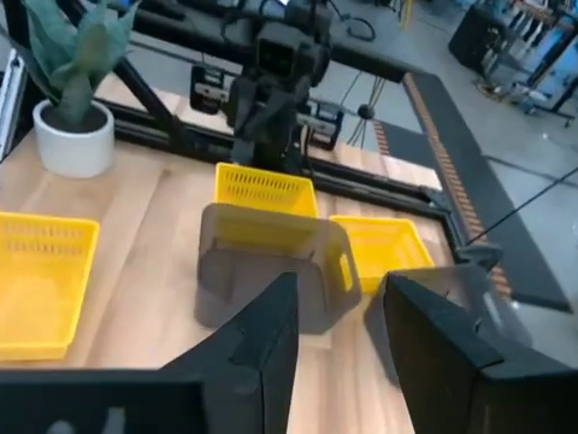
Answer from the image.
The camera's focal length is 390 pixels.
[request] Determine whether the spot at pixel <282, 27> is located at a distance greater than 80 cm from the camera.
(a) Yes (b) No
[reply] b
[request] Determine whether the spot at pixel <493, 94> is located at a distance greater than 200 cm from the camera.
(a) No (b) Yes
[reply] b
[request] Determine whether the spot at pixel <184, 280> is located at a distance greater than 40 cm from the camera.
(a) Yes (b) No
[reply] a
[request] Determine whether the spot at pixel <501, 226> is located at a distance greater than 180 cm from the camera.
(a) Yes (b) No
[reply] a
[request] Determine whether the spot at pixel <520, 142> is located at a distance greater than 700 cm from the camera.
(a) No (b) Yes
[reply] a
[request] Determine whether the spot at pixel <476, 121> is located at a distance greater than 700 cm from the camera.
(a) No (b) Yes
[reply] a
